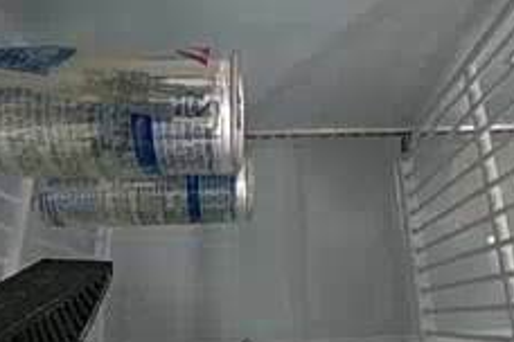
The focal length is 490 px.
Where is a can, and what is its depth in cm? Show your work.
Location: (170, 199)
Edges: (37, 209), (250, 190)
Size in the image = sqrt((250 - 37)^2 + (209 - 190)^2) = 214 px
Actual size ≈ 13.1 cm
Distance from the camera = focal length * actual size / size in the image = 490 * 13.1 / 214 = 30.0 cm
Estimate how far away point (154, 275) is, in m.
0.447
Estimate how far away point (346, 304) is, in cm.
44.7
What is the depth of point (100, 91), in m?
0.181
